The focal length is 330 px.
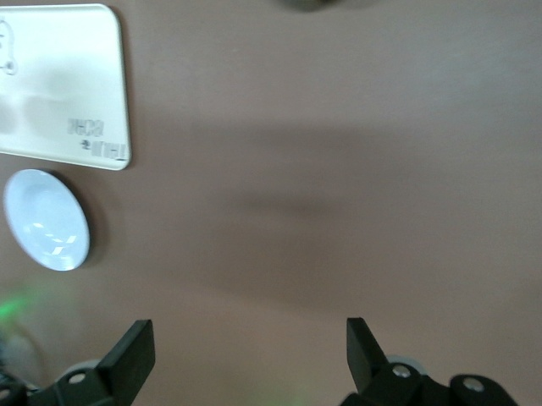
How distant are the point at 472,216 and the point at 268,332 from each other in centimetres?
38.4

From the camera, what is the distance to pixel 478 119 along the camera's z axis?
0.391 metres

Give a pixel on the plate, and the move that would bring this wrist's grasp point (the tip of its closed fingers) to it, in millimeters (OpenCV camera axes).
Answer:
(47, 220), offset (-471, -26, 528)

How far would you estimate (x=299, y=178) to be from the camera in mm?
489

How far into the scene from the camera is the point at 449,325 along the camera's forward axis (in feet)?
1.559

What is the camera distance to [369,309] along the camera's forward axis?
1.675 feet

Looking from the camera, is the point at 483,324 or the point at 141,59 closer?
the point at 483,324

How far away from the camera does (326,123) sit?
45.3cm

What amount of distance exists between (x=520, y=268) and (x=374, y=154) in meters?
0.239

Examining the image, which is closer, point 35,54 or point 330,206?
point 330,206

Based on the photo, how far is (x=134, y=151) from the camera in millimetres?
578

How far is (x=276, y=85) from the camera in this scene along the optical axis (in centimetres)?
46.1

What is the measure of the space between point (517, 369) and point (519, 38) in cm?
43.5

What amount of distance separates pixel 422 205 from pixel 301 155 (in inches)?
7.09

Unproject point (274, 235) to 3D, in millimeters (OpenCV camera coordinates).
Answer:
(3, 50, 530)

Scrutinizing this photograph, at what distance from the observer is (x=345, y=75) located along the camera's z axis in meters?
0.427

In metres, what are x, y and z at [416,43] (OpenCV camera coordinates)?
(0.172, -0.194, 0.391)

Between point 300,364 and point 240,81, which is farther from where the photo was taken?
point 300,364
